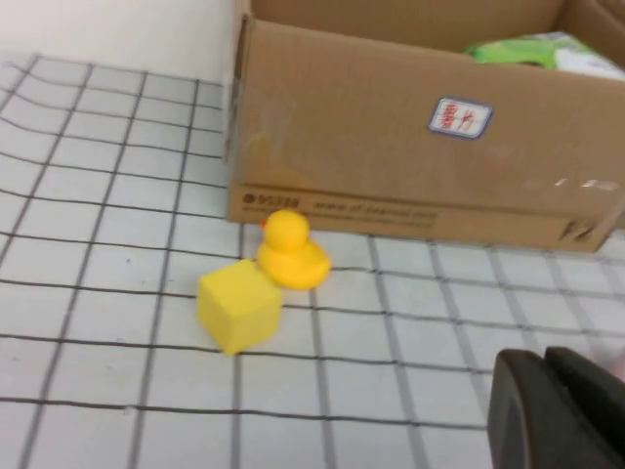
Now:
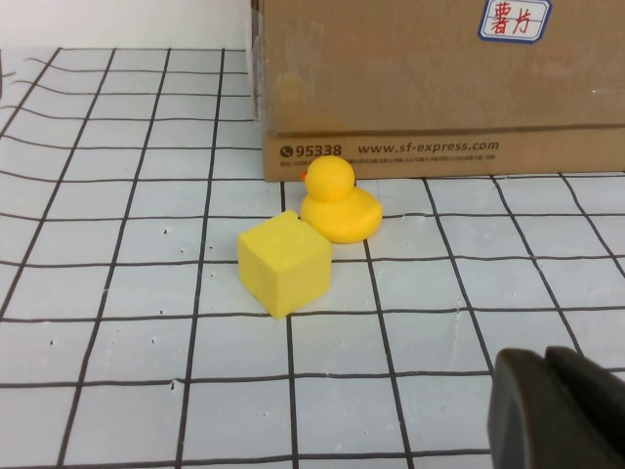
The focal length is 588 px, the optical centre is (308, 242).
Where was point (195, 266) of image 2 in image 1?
[154, 297]
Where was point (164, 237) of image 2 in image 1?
[127, 266]
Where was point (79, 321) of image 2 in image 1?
[42, 341]
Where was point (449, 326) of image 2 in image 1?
[378, 377]
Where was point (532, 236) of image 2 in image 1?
[458, 301]
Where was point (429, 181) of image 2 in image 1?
[374, 239]
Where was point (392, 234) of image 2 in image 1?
[336, 285]
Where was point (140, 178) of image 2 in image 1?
[108, 203]
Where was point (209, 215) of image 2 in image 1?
[171, 248]
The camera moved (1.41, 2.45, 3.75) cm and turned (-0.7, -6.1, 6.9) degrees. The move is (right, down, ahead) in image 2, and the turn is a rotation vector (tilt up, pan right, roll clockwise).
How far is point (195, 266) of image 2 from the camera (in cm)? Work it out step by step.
Same point in image 1: (154, 297)
Lens distortion: small
Without the rotation = (154, 297) rotated by (0.7, 6.1, -6.9) degrees = (226, 303)
Parallax in y = 303 - 266 = 37 px
Pixels from centre = 303 - 242 = 61 px
Depth = (focal length * move down - pixels from centre * move ahead) / parallax = (588 * 2.45 - 61 * 3.75) / 37 = (1440.6 - 228.75) / 37 = 1211.85 / 37 = 32.8 cm
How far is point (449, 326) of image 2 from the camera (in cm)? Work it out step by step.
Same point in image 1: (378, 377)
Lens distortion: small
Without the rotation = (378, 377) rotated by (0.7, 6.1, -6.9) degrees = (458, 359)
Parallax in y = 359 - 326 = 33 px
Pixels from centre = 359 - 242 = 117 px
Depth = (focal length * move down - pixels from centre * move ahead) / parallax = (588 * 2.45 - 117 * 3.75) / 33 = (1440.6 - 438.75) / 33 = 1001.85 / 33 = 30.4 cm
